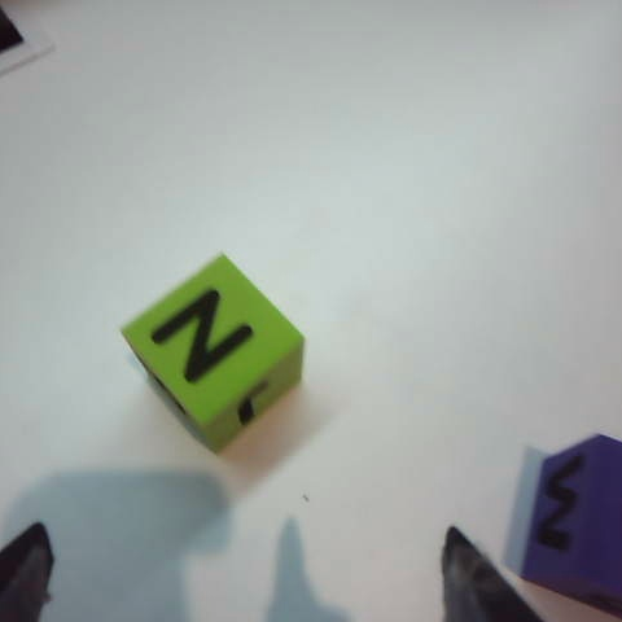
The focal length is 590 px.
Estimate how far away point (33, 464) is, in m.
0.247
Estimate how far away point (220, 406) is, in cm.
20.8
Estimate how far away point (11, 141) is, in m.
0.315
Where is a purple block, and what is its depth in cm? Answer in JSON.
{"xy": [616, 538], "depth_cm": 19.4}
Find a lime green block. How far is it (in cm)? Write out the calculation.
Position in the image: (220, 349)
Opposite edges: (169, 390), (274, 306)
Size in pixels = sqrt((274 - 169)^2 + (390 - 306)^2) = 134 px
Actual size ≈ 5.0 cm
Depth = focal length * actual size / size in pixels = 590 * 5.0 / 134 = 22.0 cm
